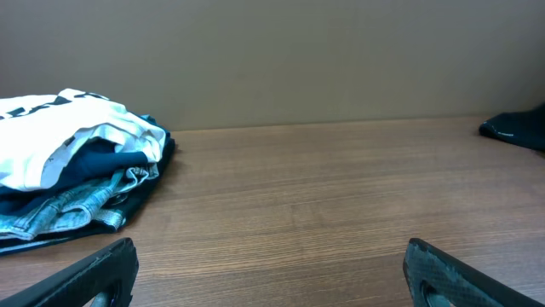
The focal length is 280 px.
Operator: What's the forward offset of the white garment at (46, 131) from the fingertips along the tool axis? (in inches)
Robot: 8.7 in forward.
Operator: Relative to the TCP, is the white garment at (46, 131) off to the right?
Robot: no
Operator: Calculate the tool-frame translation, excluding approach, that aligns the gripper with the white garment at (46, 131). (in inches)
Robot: 10.2 in left / 1.7 in down.
